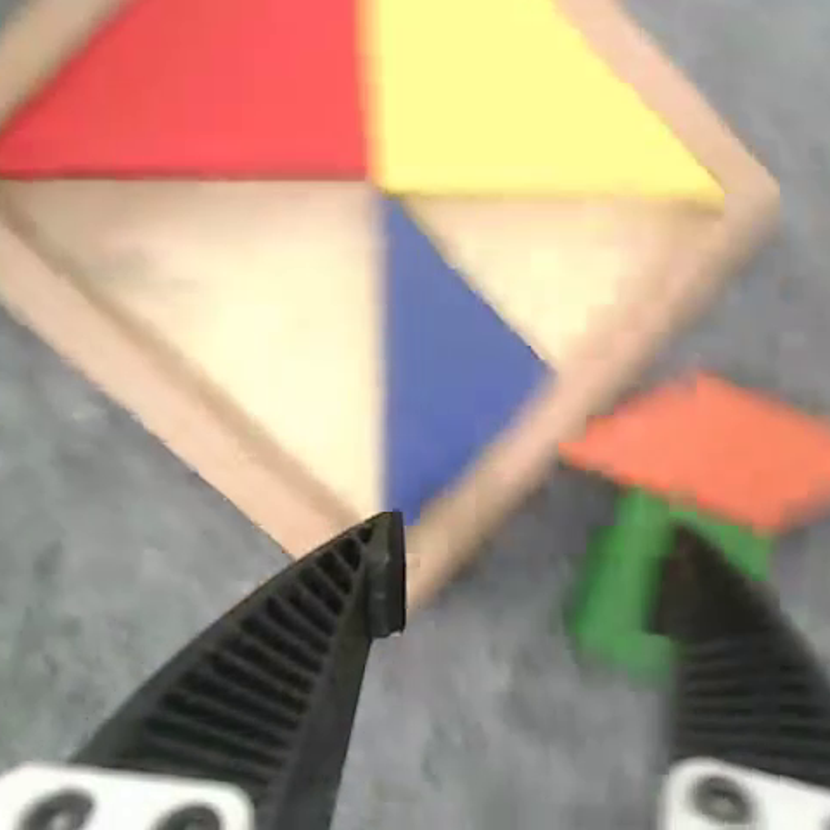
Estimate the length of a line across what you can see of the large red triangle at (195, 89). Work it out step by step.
Actual size ≈ 5.5 cm
Endpoints: (40, 89), (358, 89)
Size in pixels = 358 - 40 = 318 px
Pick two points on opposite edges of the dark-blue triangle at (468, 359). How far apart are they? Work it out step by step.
Actual size ≈ 3.1 cm
Endpoints: (386, 359), (540, 359)
Size in pixels = 540 - 386 = 154 px
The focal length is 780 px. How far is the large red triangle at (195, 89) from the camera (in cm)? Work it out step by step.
Distance = focal length × actual size / size in pixels = 780 × 5.5 / 318 = 13.5 cm
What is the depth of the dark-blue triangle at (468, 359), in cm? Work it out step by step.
Distance = focal length × actual size / size in pixels = 780 × 3.1 / 154 = 15.7 cm
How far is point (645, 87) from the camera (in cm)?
15.7
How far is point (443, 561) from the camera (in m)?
0.157
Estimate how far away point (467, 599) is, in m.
0.167
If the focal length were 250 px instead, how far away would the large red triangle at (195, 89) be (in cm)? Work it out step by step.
Distance = focal length × actual size / size in pixels = 250 × 5.5 / 318 = 4.3 cm
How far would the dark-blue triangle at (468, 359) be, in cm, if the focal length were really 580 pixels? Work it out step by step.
Distance = focal length × actual size / size in pixels = 580 × 3.1 / 154 = 11.7 cm
